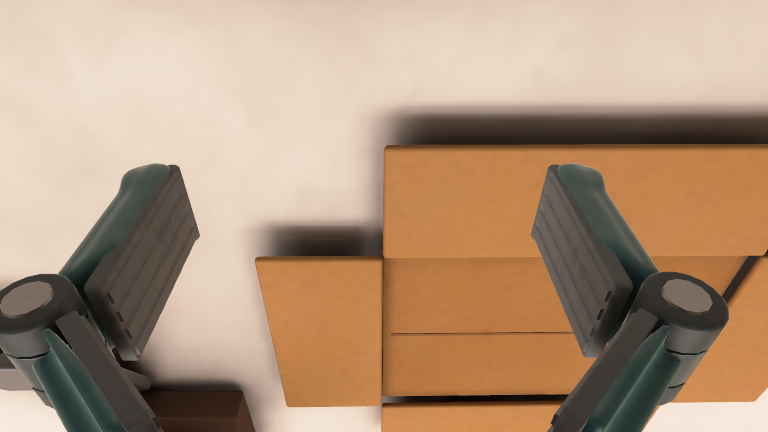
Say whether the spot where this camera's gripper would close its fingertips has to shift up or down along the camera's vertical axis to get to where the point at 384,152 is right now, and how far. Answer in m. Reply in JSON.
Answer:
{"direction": "up", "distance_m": 0.020}

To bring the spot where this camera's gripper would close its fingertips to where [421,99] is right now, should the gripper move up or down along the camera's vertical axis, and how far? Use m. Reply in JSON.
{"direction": "up", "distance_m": 0.042}

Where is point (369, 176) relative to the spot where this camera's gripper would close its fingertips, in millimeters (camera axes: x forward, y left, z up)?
(83, 1, 13)

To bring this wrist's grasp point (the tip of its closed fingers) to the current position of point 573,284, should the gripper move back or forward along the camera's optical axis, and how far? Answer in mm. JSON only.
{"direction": "back", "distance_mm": 23}

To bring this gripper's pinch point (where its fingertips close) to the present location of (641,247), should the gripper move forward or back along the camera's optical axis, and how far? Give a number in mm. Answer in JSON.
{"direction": "back", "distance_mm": 32}

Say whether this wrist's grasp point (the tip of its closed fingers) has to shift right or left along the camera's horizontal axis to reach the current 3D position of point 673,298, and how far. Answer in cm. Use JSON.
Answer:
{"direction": "right", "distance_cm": 5.9}

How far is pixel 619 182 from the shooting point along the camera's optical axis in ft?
0.659

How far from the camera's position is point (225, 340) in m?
0.292

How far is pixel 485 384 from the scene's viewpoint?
12.09 inches

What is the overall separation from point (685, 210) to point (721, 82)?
0.054 meters

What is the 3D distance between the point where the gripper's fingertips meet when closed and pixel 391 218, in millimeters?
76

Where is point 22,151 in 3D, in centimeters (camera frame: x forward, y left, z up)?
(20.8, 15.4, 2.7)

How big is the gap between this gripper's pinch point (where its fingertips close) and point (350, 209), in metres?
0.095

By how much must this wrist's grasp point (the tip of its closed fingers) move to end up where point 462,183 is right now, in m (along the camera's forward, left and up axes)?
(0.064, -0.037, 0.009)

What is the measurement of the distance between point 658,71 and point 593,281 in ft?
0.416

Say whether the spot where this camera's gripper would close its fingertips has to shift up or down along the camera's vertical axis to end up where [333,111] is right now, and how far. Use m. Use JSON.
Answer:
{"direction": "up", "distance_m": 0.038}

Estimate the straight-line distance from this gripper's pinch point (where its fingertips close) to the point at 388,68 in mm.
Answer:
73

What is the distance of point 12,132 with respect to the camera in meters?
0.202

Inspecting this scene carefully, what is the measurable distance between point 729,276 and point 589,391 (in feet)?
0.732

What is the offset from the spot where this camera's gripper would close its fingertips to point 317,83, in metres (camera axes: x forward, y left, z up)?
(0.054, 0.021, 0.047)
